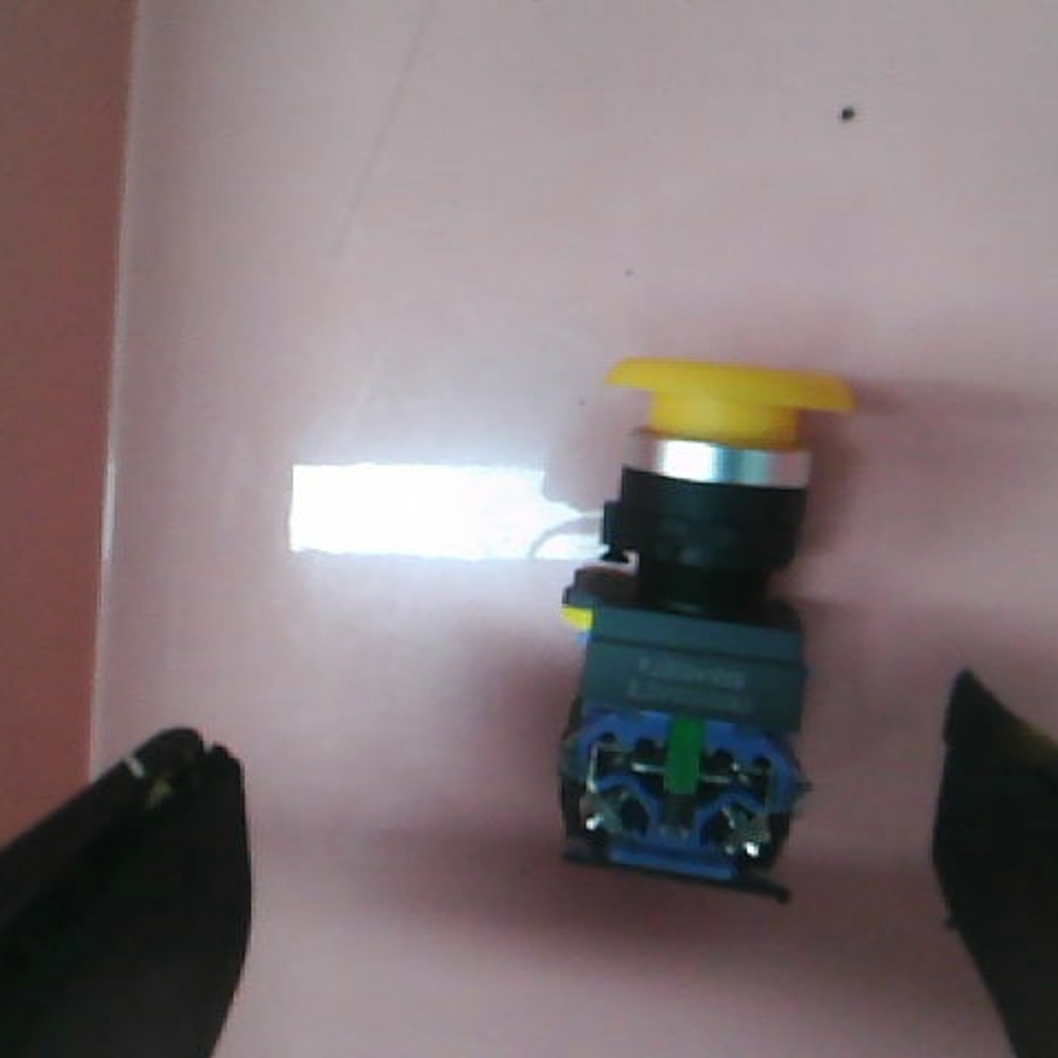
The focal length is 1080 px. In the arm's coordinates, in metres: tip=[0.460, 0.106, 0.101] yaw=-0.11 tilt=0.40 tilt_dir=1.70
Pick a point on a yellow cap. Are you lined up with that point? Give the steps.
Yellow cap: pixel (737, 406)
Spot straight below the gripper: (619, 721)
Offset right in the image ~ 0.019 m
Offset up in the image ~ 0.047 m
Image right, in the arm's axes = (cos(yaw), sin(yaw)) = (cos(-0.11), sin(-0.11)) = (0.994, -0.110)
Image up, in the arm's axes = (-sin(yaw), cos(yaw)) = (0.110, 0.994)
Move = offset right * image right + offset up * image up = 0.019 * (0.994, -0.110) + 0.047 * (0.110, 0.994) = (0.024, 0.045) m
Target = tip + move = (0.460, 0.106) + (0.024, 0.045) = (0.484, 0.151) m
Length of the move = sqrt(0.024**2 + 0.045**2) = 0.051 m
Lined up (within 0.02 m)? 0.051 >= 0.02, so no
